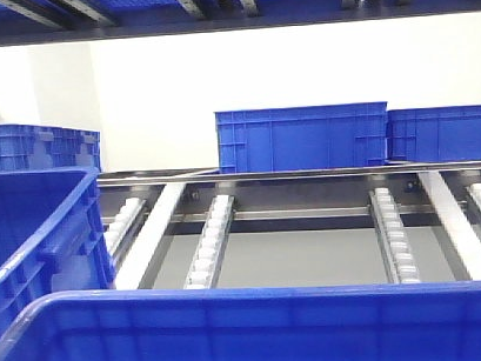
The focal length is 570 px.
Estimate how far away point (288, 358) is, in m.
0.478
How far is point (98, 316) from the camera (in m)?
0.475
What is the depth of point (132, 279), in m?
0.778
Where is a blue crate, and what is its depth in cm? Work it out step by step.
Location: (327, 135)
Edge pixels: (219, 143), (385, 133)
Apparent size = sqrt((385 - 219)^2 + (143 - 133)^2) = 166 px
Actual size ≈ 39.9 cm
Distance = focal length * actual size / apparent size = 570 * 39.9 / 166 = 137.0 cm
